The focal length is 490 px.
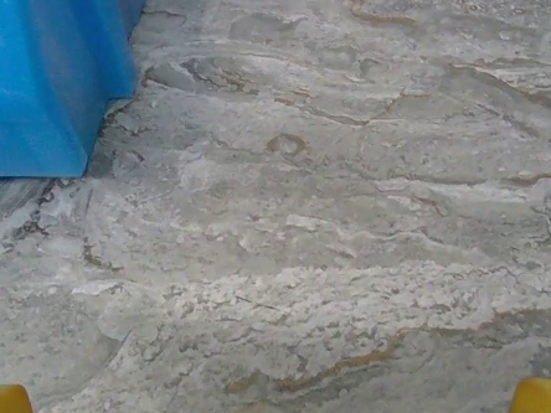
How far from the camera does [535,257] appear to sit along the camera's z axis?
6.10 inches

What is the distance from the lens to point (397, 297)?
0.15 m

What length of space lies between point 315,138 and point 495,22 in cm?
11.1

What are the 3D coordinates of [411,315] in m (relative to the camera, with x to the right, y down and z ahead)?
(0.041, 0.033, 0.145)

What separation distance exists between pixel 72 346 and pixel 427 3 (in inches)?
8.56

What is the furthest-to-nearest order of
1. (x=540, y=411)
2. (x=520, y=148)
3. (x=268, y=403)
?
1. (x=520, y=148)
2. (x=268, y=403)
3. (x=540, y=411)

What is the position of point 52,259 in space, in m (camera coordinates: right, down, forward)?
(-0.076, 0.018, 0.162)

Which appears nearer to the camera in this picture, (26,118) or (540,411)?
(540,411)

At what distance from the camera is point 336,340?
0.464 feet

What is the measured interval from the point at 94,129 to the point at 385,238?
0.11 m

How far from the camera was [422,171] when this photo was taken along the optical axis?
17.8 cm

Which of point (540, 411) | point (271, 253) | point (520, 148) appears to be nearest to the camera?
point (540, 411)

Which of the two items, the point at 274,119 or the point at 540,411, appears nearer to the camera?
the point at 540,411

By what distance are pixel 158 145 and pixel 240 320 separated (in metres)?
0.08

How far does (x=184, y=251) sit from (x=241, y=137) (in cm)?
5.4

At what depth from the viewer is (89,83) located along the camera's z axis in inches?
7.00

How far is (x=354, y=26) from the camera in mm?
230

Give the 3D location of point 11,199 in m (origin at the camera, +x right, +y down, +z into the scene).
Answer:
(-0.098, -0.003, 0.178)

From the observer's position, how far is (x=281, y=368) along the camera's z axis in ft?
0.45

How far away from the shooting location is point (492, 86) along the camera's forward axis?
0.20 metres

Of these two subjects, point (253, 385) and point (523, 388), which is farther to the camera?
point (253, 385)

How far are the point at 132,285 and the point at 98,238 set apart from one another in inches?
0.93

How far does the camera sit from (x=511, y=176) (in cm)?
17.4
